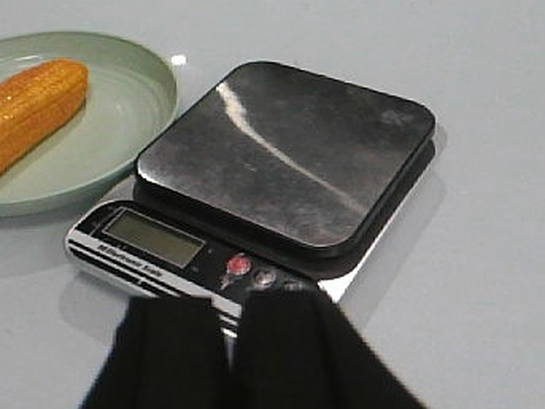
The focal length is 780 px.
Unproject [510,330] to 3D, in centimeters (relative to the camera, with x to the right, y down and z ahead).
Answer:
(11.4, 6.0, 39.7)

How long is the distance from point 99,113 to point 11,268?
0.461ft

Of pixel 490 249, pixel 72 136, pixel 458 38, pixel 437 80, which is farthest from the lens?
pixel 458 38

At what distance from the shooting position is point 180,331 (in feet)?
0.345

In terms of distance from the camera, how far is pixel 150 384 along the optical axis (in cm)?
9.4

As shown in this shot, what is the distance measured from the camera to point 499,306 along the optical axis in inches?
16.06

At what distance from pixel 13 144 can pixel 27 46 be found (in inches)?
4.92

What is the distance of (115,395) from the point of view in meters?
0.092

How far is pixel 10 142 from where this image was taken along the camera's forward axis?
469 millimetres

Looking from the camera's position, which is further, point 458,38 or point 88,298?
point 458,38

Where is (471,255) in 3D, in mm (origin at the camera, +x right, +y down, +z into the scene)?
(105, 26, 433)

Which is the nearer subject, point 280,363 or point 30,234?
point 280,363

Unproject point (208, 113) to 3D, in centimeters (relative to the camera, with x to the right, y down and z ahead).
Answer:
(-3.8, -5.5, 47.0)

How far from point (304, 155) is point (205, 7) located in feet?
0.899

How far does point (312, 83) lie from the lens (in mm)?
493

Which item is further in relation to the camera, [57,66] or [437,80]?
[437,80]

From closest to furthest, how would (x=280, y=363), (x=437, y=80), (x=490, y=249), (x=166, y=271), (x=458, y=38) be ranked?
(x=280, y=363) → (x=166, y=271) → (x=490, y=249) → (x=437, y=80) → (x=458, y=38)

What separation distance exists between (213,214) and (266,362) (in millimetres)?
310

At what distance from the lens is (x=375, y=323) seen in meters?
0.398

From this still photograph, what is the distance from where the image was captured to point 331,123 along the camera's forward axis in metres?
0.461

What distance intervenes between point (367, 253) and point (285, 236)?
0.043 metres

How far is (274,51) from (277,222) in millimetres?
237

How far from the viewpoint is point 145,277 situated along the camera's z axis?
1.279ft
